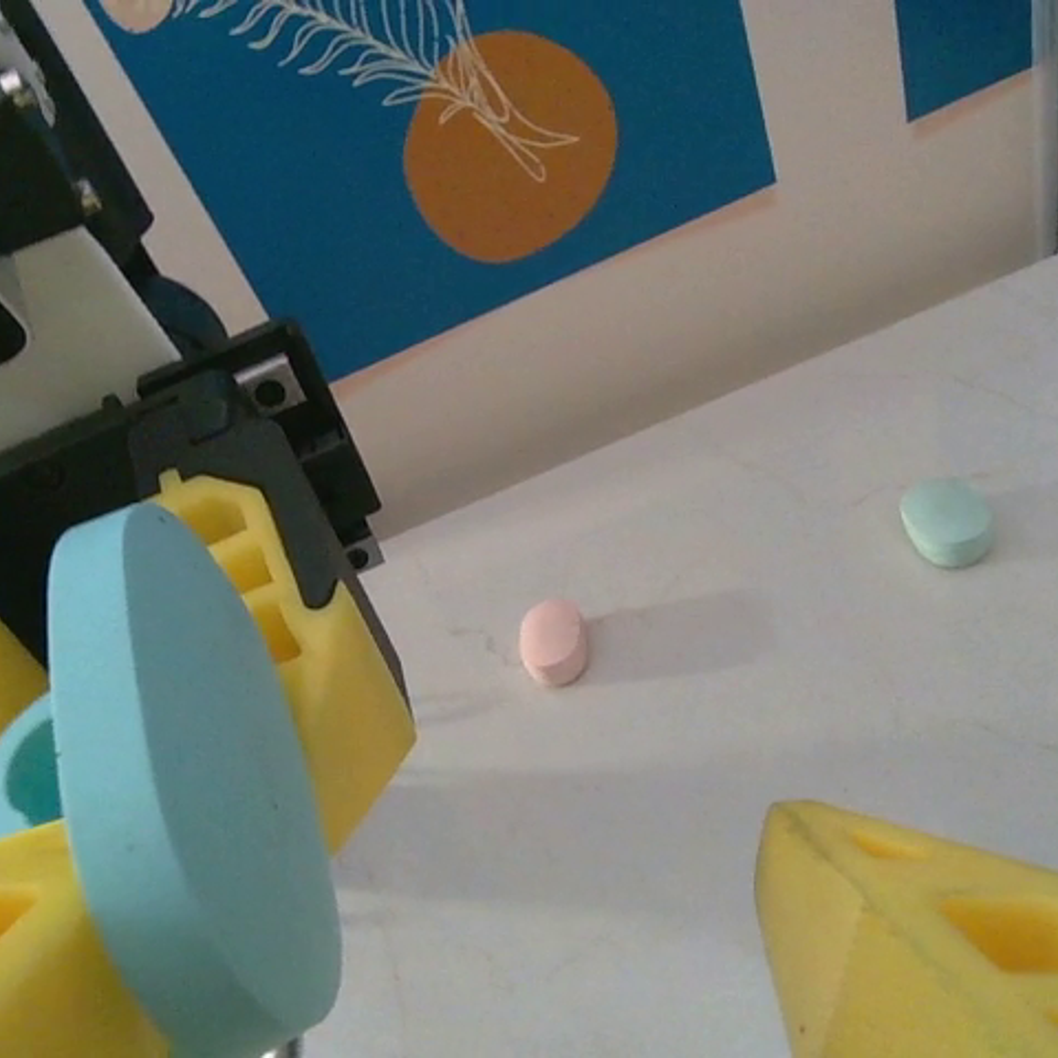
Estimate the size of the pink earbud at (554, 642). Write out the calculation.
Real span: about 5.7 cm
Endpoints: (554, 600), (554, 686)
Span in the image = 686 - 600 = 86 px
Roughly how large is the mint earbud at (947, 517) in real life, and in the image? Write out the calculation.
Real span: about 5.8 cm
Endpoints: (928, 478), (971, 565)
Span in the image = sqrt((971 - 928)^2 + (565 - 478)^2) = 97 px
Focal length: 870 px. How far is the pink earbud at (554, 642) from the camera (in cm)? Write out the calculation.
Distance from the camera = focal length * real span / span in the image = 870 * 5.7 / 86 = 57.7 cm
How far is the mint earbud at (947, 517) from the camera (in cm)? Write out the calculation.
Distance from the camera = focal length * real span / span in the image = 870 * 5.8 / 97 = 52.0 cm
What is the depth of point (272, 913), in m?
0.07
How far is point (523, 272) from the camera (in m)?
0.70
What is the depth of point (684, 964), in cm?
39.1
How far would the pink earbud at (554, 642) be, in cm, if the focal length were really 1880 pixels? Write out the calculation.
Distance from the camera = focal length * real span / span in the image = 1880 * 5.7 / 86 = 124.6 cm
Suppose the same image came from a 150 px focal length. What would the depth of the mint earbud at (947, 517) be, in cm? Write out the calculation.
Distance from the camera = focal length * real span / span in the image = 150 * 5.8 / 97 = 9.0 cm
